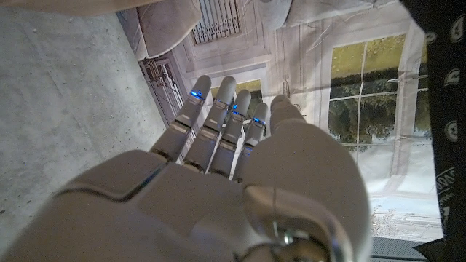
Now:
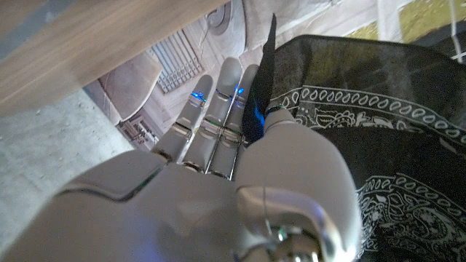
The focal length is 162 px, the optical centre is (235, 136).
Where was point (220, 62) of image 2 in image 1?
[257, 30]
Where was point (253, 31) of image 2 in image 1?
[297, 9]
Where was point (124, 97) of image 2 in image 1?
[157, 35]
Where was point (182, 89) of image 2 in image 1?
[213, 45]
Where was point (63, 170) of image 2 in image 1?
[83, 86]
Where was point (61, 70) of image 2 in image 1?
out of view
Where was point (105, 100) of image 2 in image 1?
[137, 32]
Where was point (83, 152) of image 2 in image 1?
[102, 76]
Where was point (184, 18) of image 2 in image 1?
out of view
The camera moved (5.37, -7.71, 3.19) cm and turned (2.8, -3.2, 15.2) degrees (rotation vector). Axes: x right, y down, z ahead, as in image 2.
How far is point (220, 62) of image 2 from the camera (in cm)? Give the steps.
In image 1: (257, 30)
Lens distortion: small, but non-square pixels can throw off triangulation
Depth ~ 40.9 cm
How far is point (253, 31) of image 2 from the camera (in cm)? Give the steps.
In image 1: (297, 9)
Lens distortion: small, but non-square pixels can throw off triangulation
Depth ~ 37.1 cm
